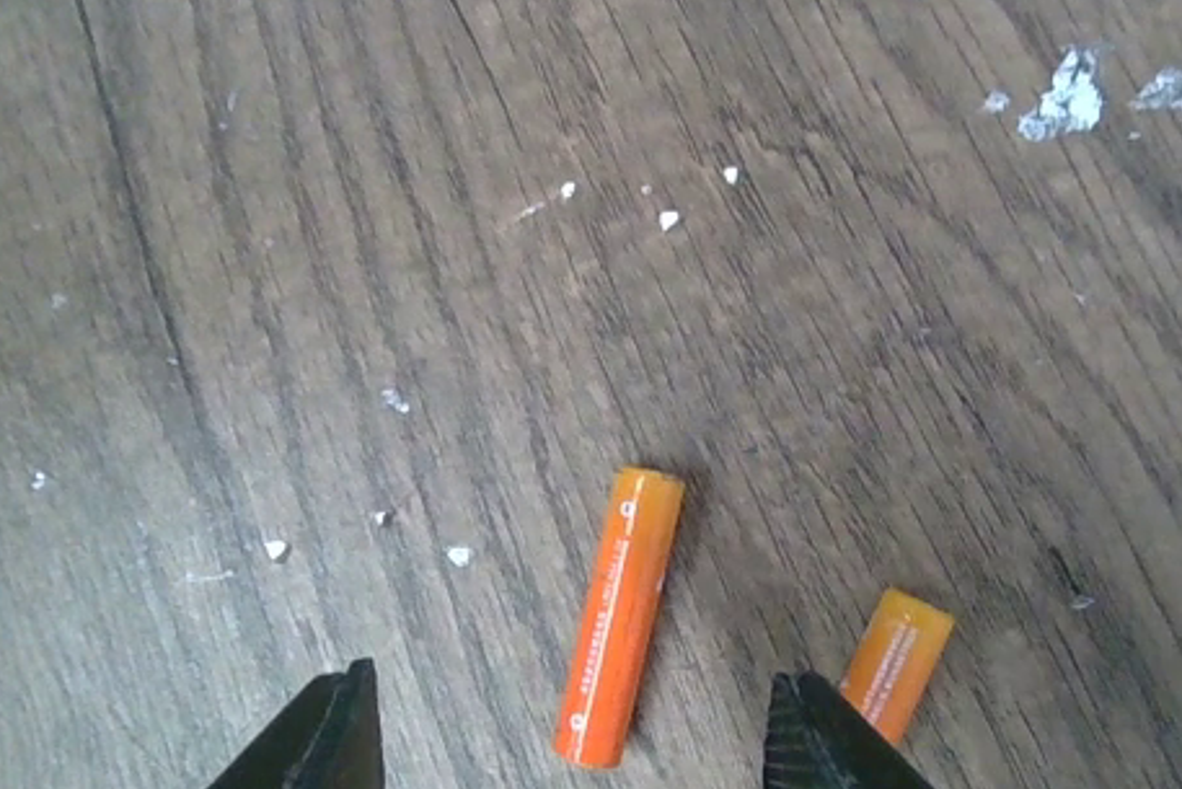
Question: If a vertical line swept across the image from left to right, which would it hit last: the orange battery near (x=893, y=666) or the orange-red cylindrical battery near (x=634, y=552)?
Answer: The orange battery

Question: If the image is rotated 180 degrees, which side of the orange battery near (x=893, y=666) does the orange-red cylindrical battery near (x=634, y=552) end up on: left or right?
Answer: Right

